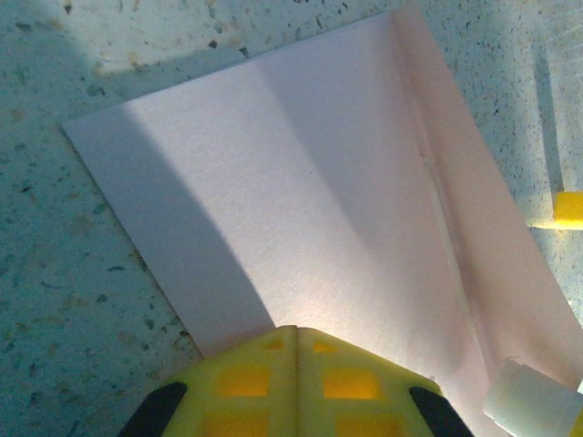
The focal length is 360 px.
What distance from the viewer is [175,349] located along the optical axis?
0.258ft

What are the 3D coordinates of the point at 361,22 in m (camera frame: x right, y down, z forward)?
(0.023, -0.064, 0.114)

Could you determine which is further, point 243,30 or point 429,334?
point 429,334

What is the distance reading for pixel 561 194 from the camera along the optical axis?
23.9 cm

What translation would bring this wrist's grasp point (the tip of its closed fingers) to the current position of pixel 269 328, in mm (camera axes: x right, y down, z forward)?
(-7, -5, 1)

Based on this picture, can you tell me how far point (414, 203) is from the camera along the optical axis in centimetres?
13.4

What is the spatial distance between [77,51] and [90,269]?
4.1cm

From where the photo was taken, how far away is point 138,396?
0.074 meters

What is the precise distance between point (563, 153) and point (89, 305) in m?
0.299

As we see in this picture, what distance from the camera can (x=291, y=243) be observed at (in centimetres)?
9.8

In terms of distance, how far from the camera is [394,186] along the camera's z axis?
0.126m

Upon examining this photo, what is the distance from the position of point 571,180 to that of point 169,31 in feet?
0.978

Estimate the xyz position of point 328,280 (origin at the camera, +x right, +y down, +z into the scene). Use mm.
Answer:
(11, 19, 106)

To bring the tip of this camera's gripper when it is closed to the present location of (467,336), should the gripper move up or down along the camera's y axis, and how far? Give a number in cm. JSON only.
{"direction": "down", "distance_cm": 2.0}

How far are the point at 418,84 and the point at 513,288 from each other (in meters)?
0.089

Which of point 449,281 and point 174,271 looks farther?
point 449,281

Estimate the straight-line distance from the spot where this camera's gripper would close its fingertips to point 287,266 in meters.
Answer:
0.022

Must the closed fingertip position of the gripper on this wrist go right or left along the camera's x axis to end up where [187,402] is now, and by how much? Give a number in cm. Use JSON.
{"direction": "left", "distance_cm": 1.9}

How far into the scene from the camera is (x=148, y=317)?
0.075m

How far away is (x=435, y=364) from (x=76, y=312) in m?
0.133

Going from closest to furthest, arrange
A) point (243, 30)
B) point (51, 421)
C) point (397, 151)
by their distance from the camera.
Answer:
point (51, 421) → point (243, 30) → point (397, 151)

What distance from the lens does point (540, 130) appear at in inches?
8.60

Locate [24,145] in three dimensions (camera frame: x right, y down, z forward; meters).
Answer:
(-0.047, -0.013, 0.061)

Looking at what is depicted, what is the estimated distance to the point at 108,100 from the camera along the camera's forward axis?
0.228 ft

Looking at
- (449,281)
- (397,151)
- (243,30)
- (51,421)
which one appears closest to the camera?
(51,421)
